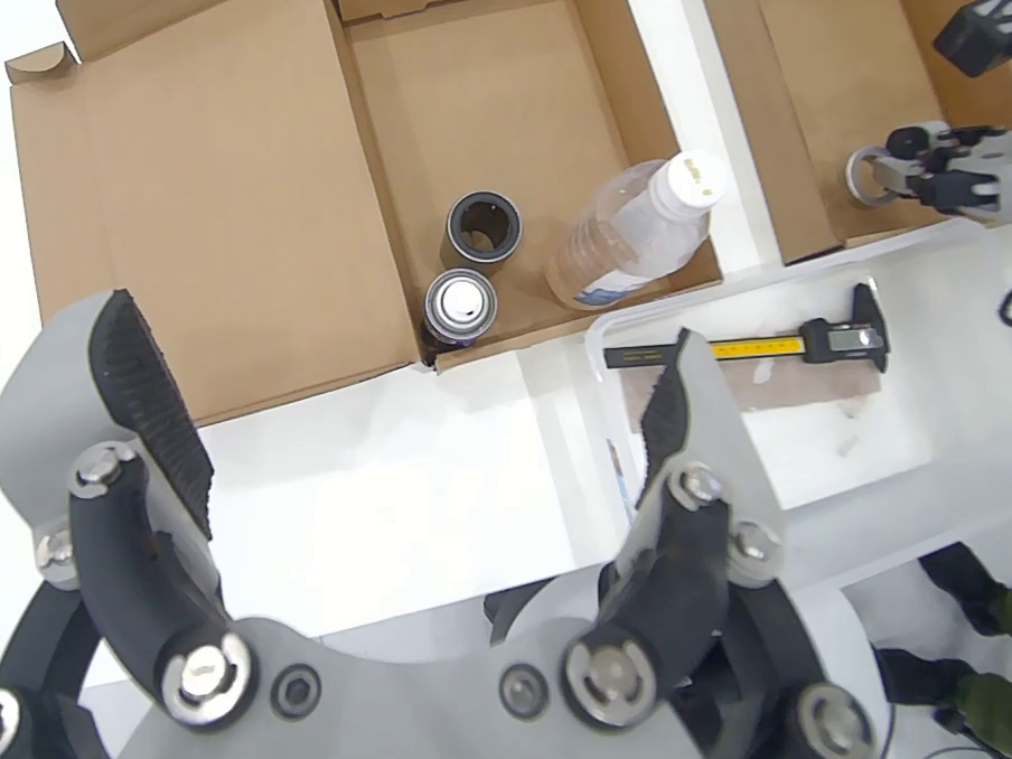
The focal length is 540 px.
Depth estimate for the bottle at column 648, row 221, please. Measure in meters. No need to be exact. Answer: 0.28 meters
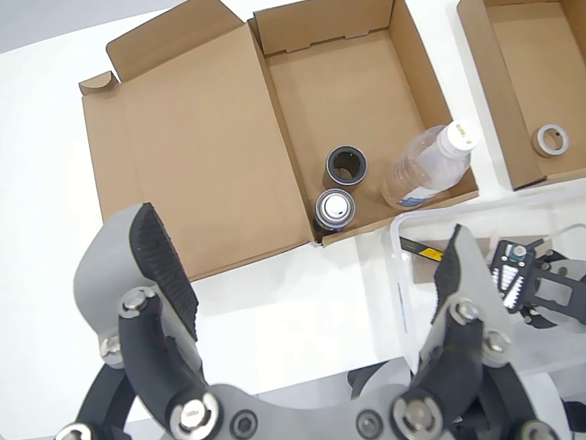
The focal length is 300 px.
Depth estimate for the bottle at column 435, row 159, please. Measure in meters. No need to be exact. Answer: 0.28 meters
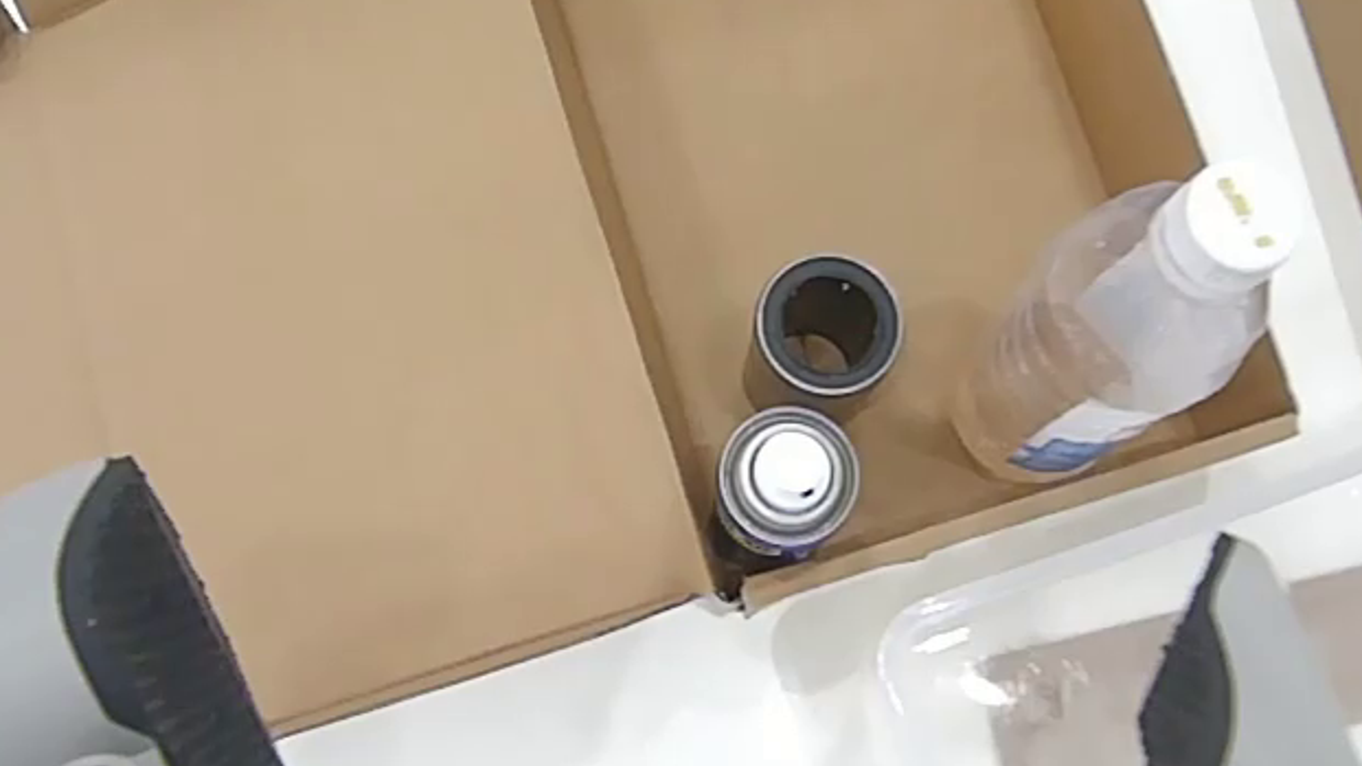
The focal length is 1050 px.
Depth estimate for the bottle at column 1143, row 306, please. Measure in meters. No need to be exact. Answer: 0.28 meters
